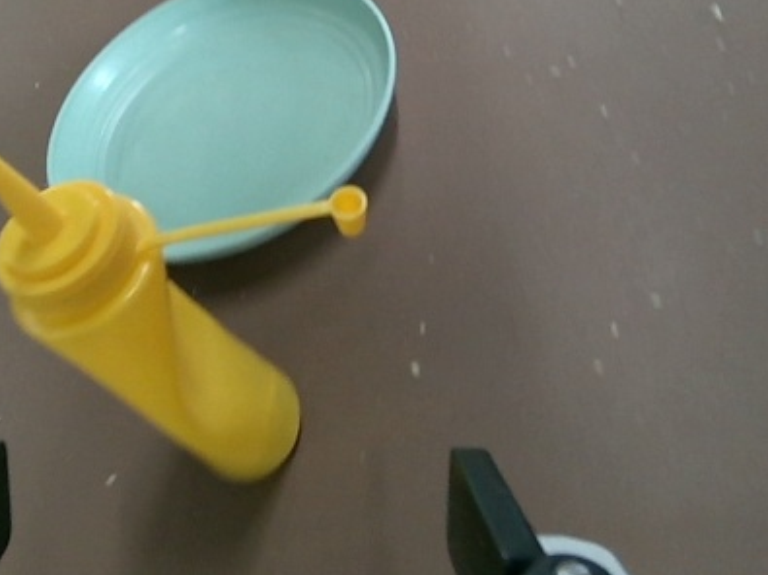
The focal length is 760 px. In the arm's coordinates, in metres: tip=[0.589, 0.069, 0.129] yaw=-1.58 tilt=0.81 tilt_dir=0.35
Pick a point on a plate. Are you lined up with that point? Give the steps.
Plate: at (238, 100)
Where the gripper would land if lowered straight down: (383, 562)
Error right in the image ≈ -0.060 m
Error up in the image ≈ 0.240 m
Image right, in the arm's axes = (cos(yaw), sin(yaw)) = (cos(-1.58), sin(-1.58)) = (-0.009, -1.000)
Image up, in the arm's axes = (-sin(yaw), cos(yaw)) = (1.000, -0.009)
Move = error right · image right + error up · image up = -0.060 · (-0.009, -1.000) + 0.240 · (1.000, -0.009) = (0.241, 0.058) m
New position = tip + move = (0.589, 0.069) + (0.241, 0.058) = (0.830, 0.127) m
Length of the move = √(0.241² + 0.058²) = 0.248 m
Lined up (within 0.02 m)? 0.248 ≥ 0.02, so no
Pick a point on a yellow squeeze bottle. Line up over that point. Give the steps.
Yellow squeeze bottle: at (78, 249)
Where the gripper would land if lowered straight down: (383, 562)
Error right in the image ≈ -0.037 m
Error up in the image ≈ 0.054 m
Image right, in the arm's axes = (cos(yaw), sin(yaw)) = (cos(-1.58), sin(-1.58)) = (-0.009, -1.000)
Image up, in the arm's axes = (-sin(yaw), cos(yaw)) = (1.000, -0.009)
Move = error right · image right + error up · image up = -0.037 · (-0.009, -1.000) + 0.054 · (1.000, -0.009) = (0.054, 0.037) m
New position = tip + move = (0.589, 0.069) + (0.054, 0.037) = (0.643, 0.106) m
Length of the move = √(0.054² + 0.037²) = 0.065 m
Already lined up (within 0.02 m)? 0.065 ≥ 0.02, so no
